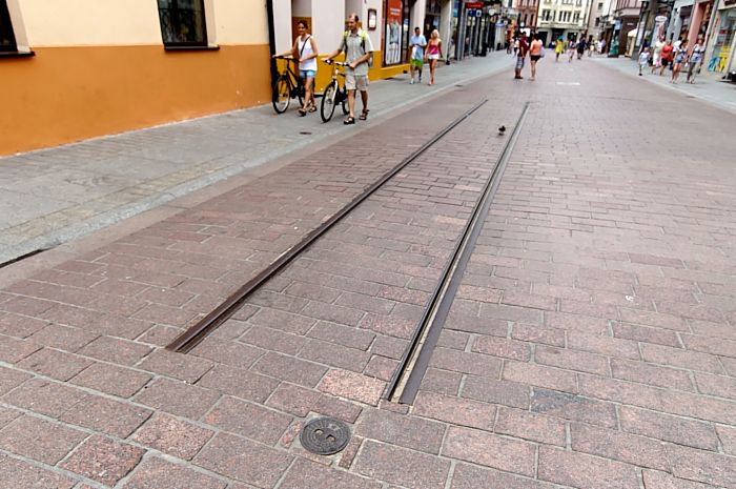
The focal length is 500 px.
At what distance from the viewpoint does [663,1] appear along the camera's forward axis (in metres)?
38.1

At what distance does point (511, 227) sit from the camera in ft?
16.7

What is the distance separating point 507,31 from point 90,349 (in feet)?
271

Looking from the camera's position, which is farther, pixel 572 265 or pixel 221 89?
pixel 221 89

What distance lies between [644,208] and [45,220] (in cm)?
635

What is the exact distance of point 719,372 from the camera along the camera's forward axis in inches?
112

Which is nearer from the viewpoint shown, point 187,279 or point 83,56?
point 187,279

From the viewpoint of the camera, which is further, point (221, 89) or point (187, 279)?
point (221, 89)

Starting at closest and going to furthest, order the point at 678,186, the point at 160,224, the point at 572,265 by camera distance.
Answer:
1. the point at 572,265
2. the point at 160,224
3. the point at 678,186

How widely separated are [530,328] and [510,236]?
1732mm

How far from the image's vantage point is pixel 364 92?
35.2 feet

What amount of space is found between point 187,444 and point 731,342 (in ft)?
10.6

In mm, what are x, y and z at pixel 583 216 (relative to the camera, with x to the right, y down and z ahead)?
(2334, -308, 5426)

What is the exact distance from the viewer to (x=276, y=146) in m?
8.31

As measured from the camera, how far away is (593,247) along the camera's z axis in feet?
15.0

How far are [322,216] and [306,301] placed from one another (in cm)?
182

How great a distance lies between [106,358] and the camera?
2.89 metres

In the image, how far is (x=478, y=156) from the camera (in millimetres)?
8078

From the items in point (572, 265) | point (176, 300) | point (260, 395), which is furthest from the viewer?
point (572, 265)

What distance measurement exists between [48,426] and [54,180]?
183 inches

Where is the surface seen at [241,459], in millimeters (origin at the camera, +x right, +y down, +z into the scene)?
(-569, 964, 2246)

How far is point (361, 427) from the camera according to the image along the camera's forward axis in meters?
2.45

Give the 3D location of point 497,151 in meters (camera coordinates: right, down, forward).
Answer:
(2.17, -1.55, 8.36)
